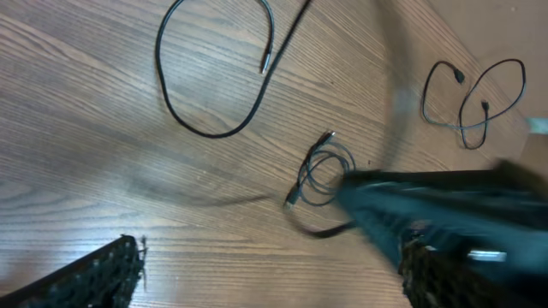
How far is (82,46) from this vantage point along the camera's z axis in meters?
0.30

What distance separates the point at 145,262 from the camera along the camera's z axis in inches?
14.98

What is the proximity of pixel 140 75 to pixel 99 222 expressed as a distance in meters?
0.19

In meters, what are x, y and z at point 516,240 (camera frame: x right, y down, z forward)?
(0.093, 0.033, 0.106)

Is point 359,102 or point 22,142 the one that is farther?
point 359,102

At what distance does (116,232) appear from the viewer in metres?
0.36

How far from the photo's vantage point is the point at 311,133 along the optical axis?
468mm

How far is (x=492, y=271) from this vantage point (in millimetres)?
113

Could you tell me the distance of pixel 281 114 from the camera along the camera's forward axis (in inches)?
17.14

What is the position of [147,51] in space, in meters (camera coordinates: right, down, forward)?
(-0.154, -0.124, 0.335)

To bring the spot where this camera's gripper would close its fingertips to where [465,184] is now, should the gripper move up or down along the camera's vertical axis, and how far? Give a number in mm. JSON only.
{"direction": "up", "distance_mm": 20}

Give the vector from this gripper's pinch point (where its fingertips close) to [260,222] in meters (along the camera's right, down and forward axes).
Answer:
(-0.022, 0.077, 0.359)

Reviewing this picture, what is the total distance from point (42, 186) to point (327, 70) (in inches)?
16.53

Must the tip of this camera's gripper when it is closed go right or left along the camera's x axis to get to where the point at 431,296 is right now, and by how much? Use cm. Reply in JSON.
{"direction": "right", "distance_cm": 4.7}

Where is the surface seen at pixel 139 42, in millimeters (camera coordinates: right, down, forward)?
(-161, -134, 329)

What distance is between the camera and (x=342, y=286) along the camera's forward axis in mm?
577

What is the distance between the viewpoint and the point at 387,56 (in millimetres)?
519

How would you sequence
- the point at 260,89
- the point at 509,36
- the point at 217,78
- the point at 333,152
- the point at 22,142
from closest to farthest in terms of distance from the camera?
the point at 22,142 < the point at 217,78 < the point at 260,89 < the point at 333,152 < the point at 509,36

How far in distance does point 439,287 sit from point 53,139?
377 millimetres

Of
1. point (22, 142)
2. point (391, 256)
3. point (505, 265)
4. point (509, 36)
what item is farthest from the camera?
point (509, 36)

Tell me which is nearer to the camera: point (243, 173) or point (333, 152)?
point (243, 173)

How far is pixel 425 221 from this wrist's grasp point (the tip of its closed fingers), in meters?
0.08

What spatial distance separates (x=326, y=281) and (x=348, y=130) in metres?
0.30

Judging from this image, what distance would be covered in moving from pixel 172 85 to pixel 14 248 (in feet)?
0.84

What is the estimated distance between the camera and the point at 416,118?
1.930 feet

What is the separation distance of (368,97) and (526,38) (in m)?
0.34

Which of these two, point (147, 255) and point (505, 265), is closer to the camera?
point (505, 265)
